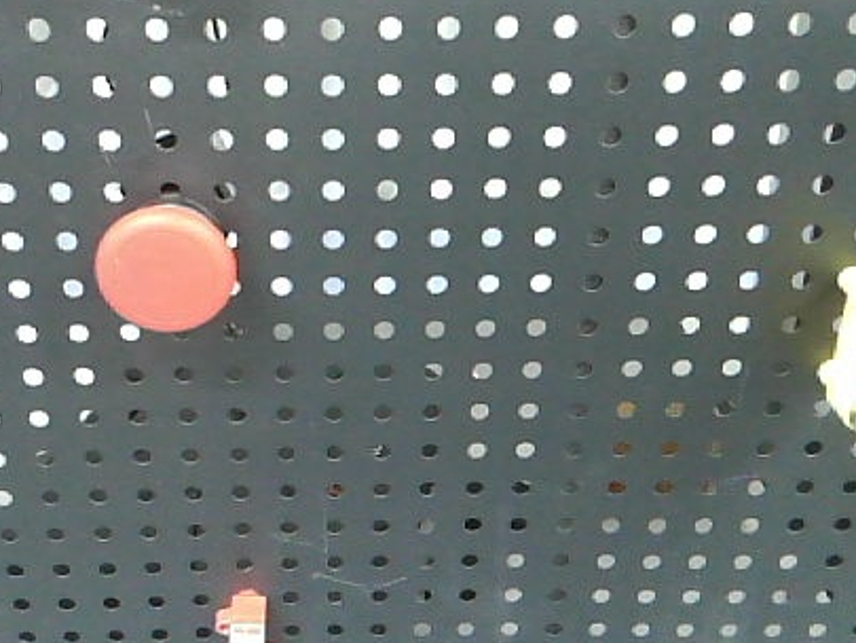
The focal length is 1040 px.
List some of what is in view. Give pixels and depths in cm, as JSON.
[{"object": "black perforated pegboard panel", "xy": [544, 127], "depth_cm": 29.4}]
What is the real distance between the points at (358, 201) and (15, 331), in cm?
11.4
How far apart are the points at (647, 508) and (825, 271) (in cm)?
10.0
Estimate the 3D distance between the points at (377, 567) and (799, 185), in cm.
18.8
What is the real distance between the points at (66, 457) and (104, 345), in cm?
4.5
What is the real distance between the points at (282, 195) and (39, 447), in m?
0.120
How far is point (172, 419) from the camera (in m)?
0.337
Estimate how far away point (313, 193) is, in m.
0.303
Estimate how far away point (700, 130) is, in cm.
29.6
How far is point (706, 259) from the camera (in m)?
0.316
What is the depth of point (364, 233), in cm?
30.8
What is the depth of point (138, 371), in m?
0.328
